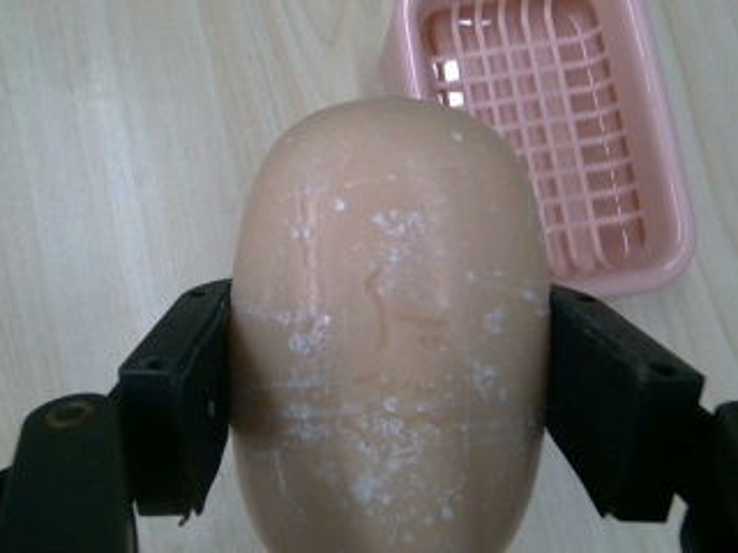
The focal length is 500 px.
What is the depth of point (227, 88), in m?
0.20
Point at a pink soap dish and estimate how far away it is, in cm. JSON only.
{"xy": [543, 63], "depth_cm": 18.1}
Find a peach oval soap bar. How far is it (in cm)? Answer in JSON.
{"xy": [390, 328], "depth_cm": 7.0}
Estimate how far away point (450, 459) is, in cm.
7.0
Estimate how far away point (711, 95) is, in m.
0.20
